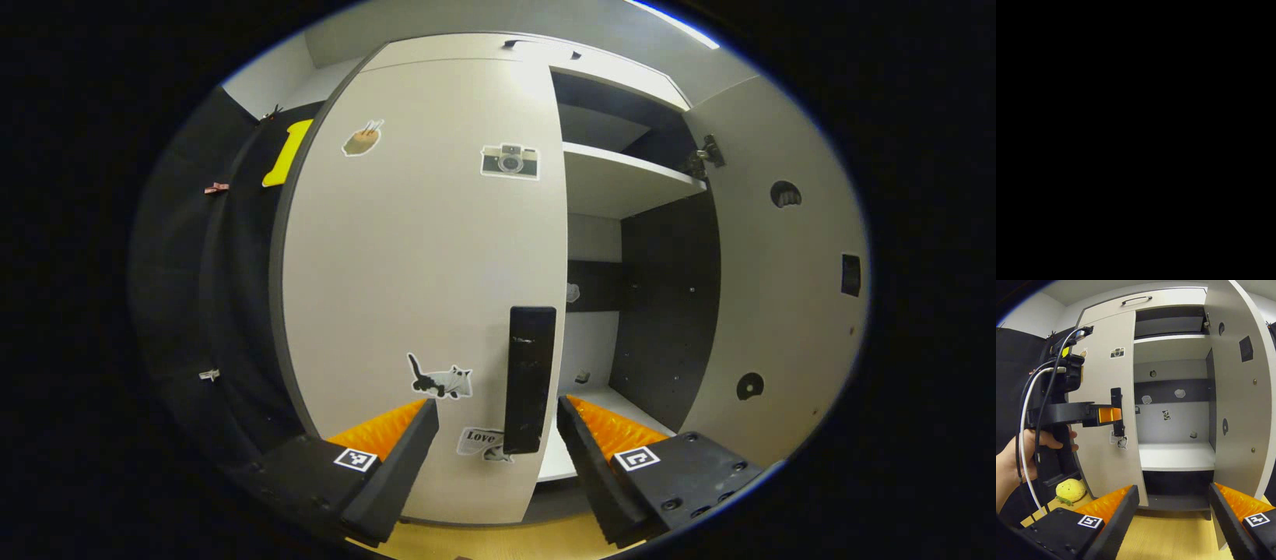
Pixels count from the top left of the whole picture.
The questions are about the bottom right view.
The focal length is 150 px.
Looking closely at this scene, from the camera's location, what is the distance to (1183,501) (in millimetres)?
423

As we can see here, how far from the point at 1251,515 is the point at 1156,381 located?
2.127ft

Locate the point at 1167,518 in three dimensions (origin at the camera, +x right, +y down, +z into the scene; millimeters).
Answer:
(94, 452, 447)

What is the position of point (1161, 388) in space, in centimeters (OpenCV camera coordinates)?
(11.4, -16.2, 63.5)

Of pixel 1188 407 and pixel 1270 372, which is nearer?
pixel 1270 372

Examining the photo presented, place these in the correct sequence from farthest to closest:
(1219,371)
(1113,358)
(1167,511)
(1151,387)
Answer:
1. (1151,387)
2. (1167,511)
3. (1113,358)
4. (1219,371)

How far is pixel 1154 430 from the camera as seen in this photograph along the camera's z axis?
26.63 inches

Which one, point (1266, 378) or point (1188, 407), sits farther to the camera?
point (1188, 407)

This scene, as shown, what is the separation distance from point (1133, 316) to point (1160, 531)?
2.798 ft

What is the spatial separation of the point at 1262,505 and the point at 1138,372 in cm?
69.7

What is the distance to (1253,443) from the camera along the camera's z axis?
0.133 m

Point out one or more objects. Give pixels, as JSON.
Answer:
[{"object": "wooden floor", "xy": [1172, 545]}]

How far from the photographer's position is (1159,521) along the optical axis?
0.432m

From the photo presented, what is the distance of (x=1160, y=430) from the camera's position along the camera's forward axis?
2.188ft

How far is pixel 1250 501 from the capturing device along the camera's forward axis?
7.0 cm

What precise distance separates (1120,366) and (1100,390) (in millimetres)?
95

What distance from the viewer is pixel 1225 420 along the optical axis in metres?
0.262

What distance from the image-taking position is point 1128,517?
104 mm
